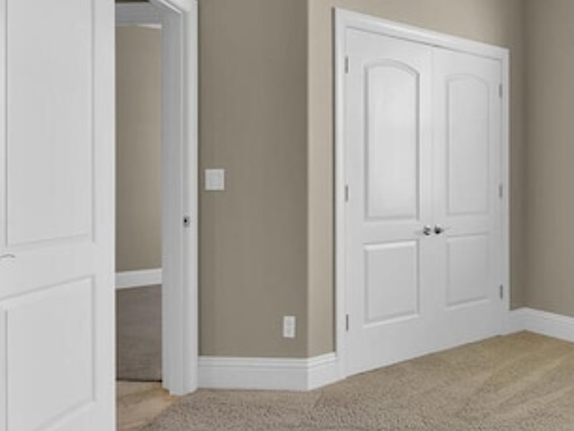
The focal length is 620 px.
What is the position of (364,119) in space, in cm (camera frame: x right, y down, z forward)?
(47, -58, 370)

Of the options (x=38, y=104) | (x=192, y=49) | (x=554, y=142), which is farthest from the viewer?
(x=554, y=142)

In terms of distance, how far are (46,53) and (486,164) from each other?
298cm

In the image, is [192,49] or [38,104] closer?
[38,104]

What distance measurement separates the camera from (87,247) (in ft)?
8.40

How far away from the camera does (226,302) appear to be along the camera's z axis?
3.58 meters

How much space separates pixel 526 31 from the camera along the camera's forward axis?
4434mm

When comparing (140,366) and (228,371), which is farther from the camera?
(140,366)

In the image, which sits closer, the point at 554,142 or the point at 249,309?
the point at 249,309

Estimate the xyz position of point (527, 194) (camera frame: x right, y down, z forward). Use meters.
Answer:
(1.83, -0.15, 4.50)

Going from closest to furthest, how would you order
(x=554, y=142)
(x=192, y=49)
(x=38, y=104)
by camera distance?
(x=38, y=104)
(x=192, y=49)
(x=554, y=142)

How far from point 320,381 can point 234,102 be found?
161cm

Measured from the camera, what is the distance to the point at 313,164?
347cm

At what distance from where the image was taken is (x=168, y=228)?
353 cm

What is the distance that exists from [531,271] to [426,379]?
4.86ft

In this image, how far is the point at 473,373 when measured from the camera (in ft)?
11.9

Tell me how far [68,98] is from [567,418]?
2599 millimetres

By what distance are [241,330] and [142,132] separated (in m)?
4.18

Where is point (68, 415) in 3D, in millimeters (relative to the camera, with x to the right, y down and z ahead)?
(-757, 711, 2490)

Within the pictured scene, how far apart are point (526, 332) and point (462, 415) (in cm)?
172

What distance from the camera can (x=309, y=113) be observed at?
344 cm

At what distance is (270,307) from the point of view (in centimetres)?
354

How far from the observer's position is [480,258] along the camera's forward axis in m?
4.29
